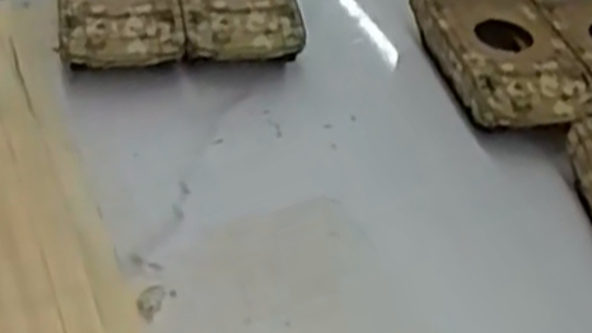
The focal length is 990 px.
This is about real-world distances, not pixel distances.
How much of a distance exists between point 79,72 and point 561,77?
19.3 centimetres

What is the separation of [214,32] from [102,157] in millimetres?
75

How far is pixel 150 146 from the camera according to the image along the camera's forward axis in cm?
37.2

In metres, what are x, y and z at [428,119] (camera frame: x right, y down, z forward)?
(0.053, -0.019, 0.401)

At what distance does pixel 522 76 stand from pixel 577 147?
0.042 meters

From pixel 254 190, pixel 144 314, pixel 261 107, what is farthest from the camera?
pixel 261 107

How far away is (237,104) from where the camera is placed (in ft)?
1.317

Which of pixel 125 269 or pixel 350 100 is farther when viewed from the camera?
pixel 350 100

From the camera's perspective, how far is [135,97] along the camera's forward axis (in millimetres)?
391

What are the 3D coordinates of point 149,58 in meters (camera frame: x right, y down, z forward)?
(-0.059, -0.044, 0.394)

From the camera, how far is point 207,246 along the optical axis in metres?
0.346

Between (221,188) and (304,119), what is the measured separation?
5.2 centimetres

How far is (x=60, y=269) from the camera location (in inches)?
12.51

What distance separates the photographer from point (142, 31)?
0.395 metres

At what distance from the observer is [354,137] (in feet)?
1.298

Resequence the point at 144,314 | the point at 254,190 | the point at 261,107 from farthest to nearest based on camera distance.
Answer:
the point at 261,107 → the point at 254,190 → the point at 144,314

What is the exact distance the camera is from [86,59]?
0.388 meters

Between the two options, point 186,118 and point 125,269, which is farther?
point 186,118

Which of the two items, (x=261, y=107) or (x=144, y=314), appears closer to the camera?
(x=144, y=314)

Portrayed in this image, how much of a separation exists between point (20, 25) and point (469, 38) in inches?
7.55

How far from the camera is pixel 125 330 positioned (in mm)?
310

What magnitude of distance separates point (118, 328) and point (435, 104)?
169 mm

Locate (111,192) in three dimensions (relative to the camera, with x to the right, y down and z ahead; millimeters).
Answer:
(-66, 9, 351)
